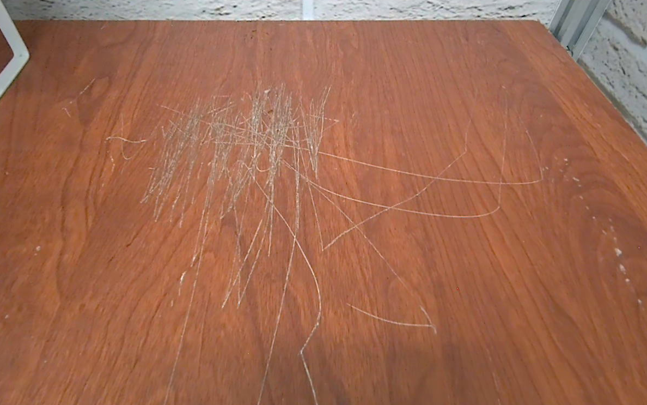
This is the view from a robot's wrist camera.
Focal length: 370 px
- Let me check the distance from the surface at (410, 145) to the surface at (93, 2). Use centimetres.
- The distance separating the surface at (410, 145) and the surface at (93, 2) is roughly 34.8 centimetres.
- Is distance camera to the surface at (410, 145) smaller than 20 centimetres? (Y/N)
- N.
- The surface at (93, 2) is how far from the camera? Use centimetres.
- The depth of the surface at (93, 2) is 38.5 centimetres.
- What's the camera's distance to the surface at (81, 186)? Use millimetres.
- The z-distance from the camera to the surface at (81, 186) is 237 millimetres.
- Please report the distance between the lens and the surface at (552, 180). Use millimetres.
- The z-distance from the camera to the surface at (552, 180) is 256 millimetres.
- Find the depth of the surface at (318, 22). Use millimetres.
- The surface at (318, 22) sits 387 millimetres from the camera.
